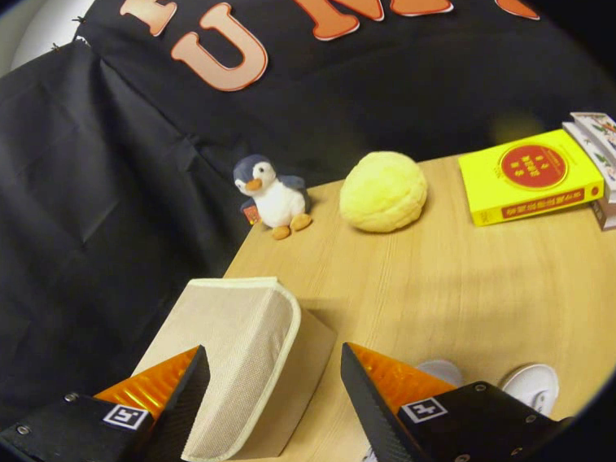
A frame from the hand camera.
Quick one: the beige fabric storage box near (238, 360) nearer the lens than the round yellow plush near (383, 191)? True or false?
true

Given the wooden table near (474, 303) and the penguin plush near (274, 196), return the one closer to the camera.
the wooden table

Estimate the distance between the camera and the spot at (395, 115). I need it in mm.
604 millimetres

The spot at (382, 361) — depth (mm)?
117 millimetres

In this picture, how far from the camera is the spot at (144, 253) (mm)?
796 millimetres

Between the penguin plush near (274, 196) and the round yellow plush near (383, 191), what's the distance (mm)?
282 millimetres

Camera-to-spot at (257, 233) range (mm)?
725 millimetres

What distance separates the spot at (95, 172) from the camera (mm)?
672 millimetres

